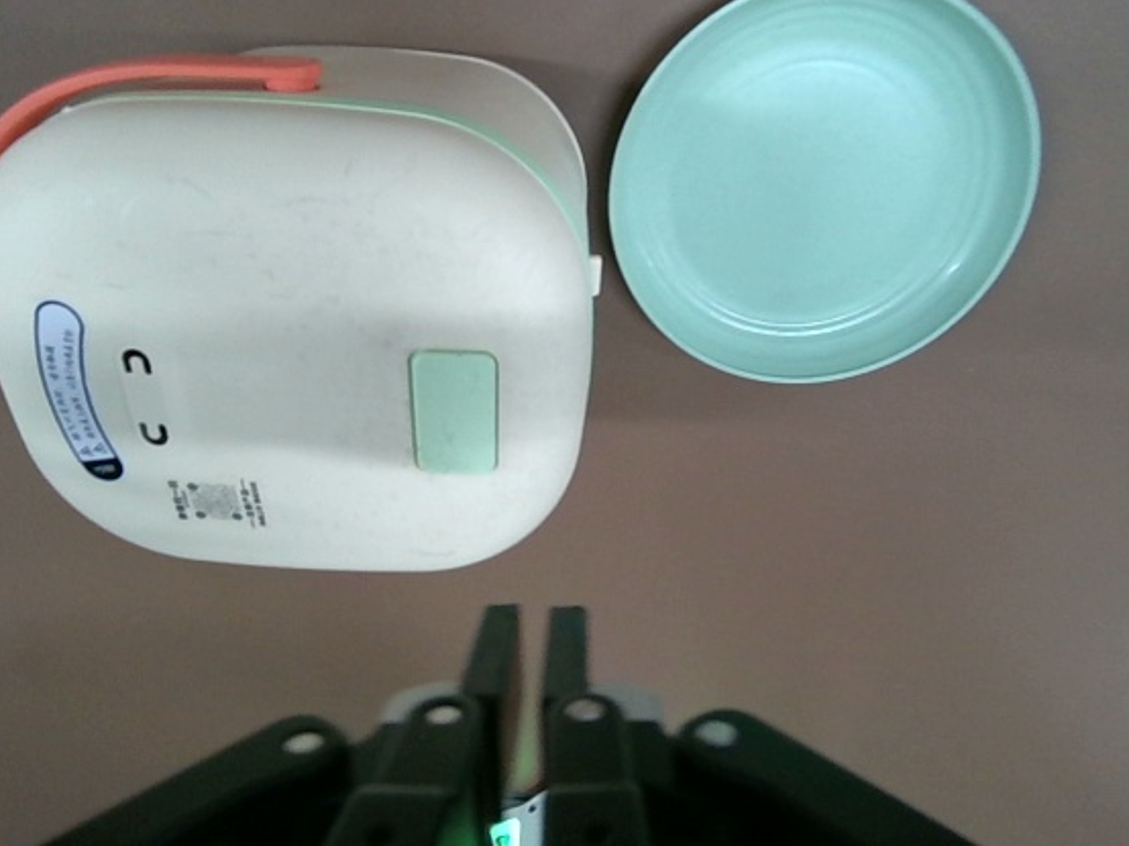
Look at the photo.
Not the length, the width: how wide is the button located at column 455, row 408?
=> 2.6 cm
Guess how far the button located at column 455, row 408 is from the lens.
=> 23.7 cm
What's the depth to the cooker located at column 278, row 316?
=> 22.1 cm
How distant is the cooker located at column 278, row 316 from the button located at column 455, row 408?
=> 5.7 cm
